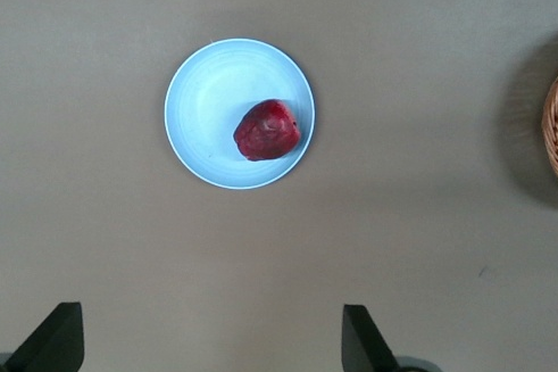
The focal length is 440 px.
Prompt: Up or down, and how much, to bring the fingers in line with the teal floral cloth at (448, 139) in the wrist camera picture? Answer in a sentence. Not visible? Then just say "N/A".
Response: N/A

Prompt: Alignment to the apple at (266, 131), two components please: lateral and vertical. Answer in a sentence. Not visible? Then just say "N/A".
Response: Move 1.7 in right and 2.7 in up to align with the apple at (266, 131).

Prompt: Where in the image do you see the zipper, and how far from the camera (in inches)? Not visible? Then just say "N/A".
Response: N/A

